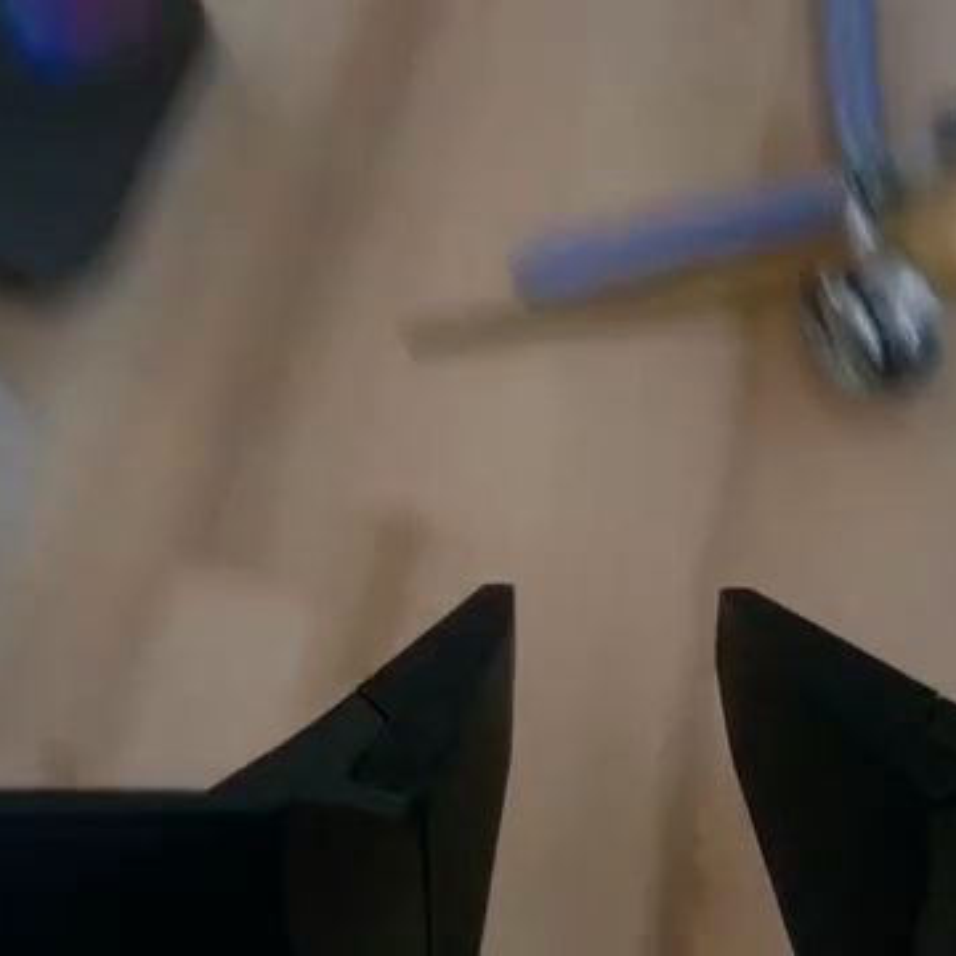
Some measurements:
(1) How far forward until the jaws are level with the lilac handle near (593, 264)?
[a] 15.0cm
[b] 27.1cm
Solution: a
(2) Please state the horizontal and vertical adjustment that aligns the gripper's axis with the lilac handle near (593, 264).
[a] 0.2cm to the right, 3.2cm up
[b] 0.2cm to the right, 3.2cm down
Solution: a
